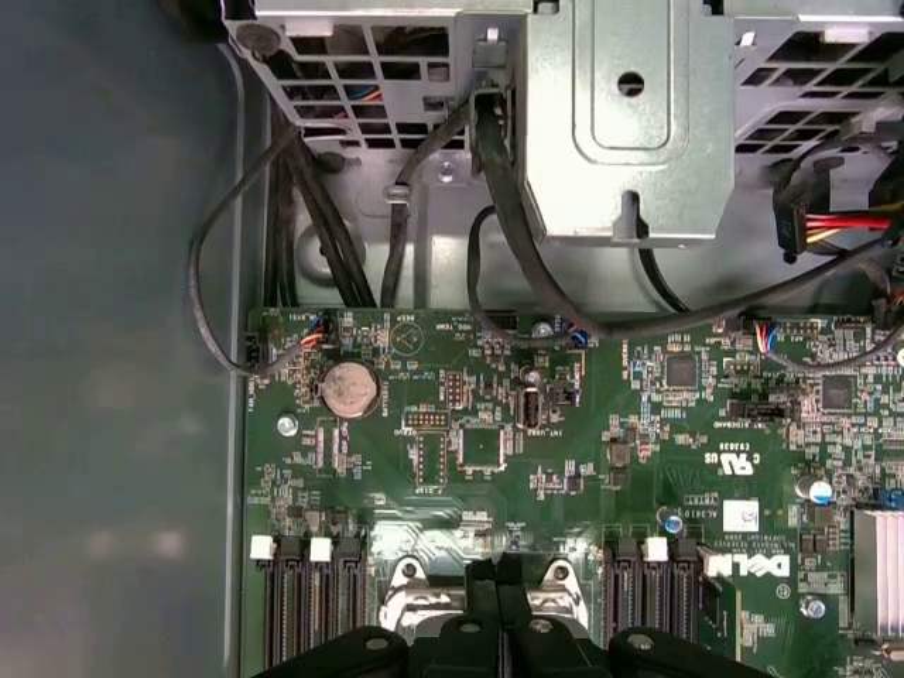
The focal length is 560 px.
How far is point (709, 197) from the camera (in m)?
0.127
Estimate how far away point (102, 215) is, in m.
0.130
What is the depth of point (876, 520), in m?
0.194
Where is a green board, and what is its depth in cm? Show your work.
Pixel: (685, 423)
Edge pixels: (246, 492), (875, 495)
Size in the image = √((875 - 246)² + (495 - 492)²) = 629 px
Real size ≈ 23.3 cm
Depth = focal length × real size / size in the image = 560 × 23.3 / 629 = 20.7 cm
